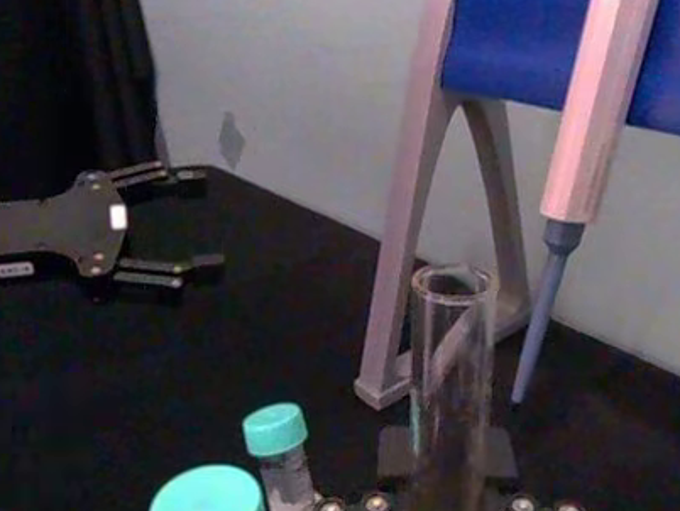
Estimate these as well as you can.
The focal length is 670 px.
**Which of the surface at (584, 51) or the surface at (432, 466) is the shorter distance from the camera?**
The surface at (432, 466)

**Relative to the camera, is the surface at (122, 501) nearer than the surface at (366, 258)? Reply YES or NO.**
YES

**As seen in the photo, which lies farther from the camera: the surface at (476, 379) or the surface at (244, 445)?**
The surface at (244, 445)

